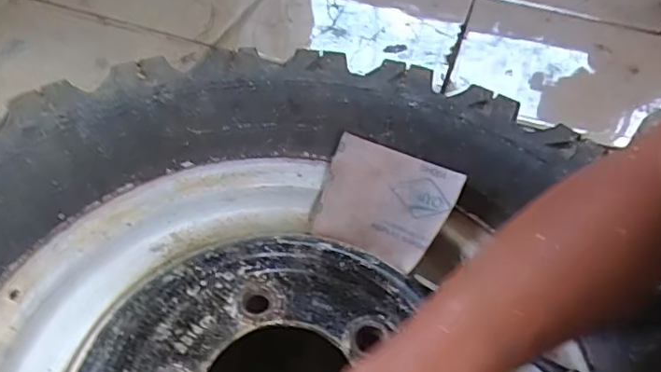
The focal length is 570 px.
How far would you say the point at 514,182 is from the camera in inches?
20.07

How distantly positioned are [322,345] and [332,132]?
7.76 inches

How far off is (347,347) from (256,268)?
0.339ft

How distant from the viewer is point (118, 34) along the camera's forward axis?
1.001 meters

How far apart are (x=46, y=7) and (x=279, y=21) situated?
0.440 meters

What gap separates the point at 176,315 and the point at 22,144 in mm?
204

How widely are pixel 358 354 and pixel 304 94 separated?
0.257 meters

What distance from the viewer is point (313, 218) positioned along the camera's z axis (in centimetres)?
55.4

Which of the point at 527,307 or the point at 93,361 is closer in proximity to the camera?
the point at 527,307

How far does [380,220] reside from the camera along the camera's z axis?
0.526 meters

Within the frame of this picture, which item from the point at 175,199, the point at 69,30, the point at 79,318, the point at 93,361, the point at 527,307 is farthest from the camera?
the point at 69,30

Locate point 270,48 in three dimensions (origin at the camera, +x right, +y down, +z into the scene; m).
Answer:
(-0.121, -0.275, 1.134)

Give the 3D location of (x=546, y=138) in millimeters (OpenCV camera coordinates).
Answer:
(210, -46, 546)

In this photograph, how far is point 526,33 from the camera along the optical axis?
135.7cm

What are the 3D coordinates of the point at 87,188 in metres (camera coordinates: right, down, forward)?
(-0.209, 0.002, 0.488)

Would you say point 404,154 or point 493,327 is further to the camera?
point 404,154

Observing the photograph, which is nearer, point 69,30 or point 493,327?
point 493,327

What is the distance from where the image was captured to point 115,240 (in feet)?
1.603

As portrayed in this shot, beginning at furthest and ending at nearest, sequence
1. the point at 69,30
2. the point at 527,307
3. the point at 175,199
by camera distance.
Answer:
the point at 69,30 → the point at 175,199 → the point at 527,307

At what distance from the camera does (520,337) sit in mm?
314

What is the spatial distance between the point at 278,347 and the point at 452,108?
28.6 cm

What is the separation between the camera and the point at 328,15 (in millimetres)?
1120

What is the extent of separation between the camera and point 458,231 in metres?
0.500
